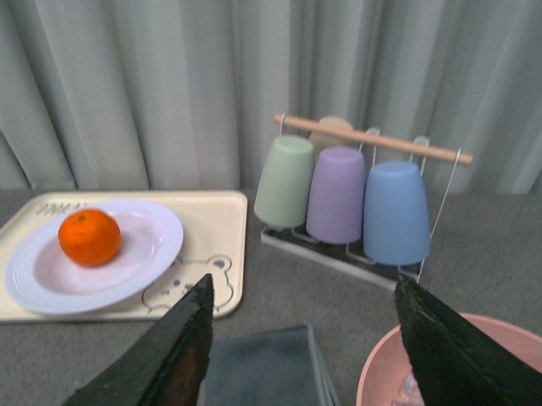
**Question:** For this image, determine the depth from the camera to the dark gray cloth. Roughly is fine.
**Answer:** 14 in.

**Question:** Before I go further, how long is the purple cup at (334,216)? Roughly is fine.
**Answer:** 5 in.

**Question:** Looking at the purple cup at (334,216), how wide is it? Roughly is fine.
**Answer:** 3 in.

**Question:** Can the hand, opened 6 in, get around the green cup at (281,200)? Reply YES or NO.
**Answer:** YES.

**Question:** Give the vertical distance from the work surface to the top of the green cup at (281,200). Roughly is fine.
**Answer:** 6 in.

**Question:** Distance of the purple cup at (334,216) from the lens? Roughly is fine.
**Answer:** 17 in.

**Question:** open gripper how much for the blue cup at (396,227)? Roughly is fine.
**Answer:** 3 in.

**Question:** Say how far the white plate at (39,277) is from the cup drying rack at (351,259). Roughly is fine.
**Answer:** 17 in.

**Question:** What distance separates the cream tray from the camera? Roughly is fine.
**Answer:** 22 in.

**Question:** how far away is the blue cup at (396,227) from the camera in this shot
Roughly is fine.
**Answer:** 15 in.

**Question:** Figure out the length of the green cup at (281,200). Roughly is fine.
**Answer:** 5 in.

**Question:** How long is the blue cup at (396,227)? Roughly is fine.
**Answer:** 5 in.

